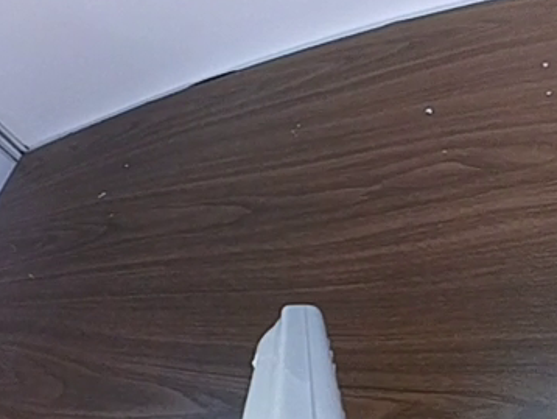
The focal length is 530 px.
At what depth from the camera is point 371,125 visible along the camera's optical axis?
472mm

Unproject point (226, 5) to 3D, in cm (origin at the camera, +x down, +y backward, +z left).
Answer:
(-25.6, -62.8, 6.4)

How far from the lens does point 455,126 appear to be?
418 millimetres

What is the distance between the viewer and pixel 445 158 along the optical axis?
40.3cm

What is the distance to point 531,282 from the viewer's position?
0.305 m

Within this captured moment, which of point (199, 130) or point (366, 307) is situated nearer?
point (366, 307)

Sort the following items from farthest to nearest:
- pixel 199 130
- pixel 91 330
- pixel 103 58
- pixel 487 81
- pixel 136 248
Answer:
pixel 103 58 → pixel 199 130 → pixel 136 248 → pixel 91 330 → pixel 487 81

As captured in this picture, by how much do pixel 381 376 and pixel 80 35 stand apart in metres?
0.642

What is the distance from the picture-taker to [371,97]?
1.628 feet

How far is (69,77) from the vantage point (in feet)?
2.580

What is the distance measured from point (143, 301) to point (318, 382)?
0.401m

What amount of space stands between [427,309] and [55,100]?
74.5cm

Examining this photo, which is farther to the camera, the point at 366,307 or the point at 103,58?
the point at 103,58

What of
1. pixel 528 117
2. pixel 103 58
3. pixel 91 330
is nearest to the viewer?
pixel 528 117

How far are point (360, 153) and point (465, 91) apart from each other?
111 mm

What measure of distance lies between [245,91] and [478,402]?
0.458 m

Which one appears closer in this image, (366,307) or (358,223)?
(366,307)

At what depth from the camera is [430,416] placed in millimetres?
286

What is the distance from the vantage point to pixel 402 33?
541 millimetres

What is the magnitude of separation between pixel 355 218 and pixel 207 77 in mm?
405

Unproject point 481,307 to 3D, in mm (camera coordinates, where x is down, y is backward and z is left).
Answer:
(61, -313, -128)

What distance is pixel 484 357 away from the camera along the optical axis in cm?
29.2

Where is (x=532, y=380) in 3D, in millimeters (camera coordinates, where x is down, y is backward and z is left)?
(96, -267, -147)
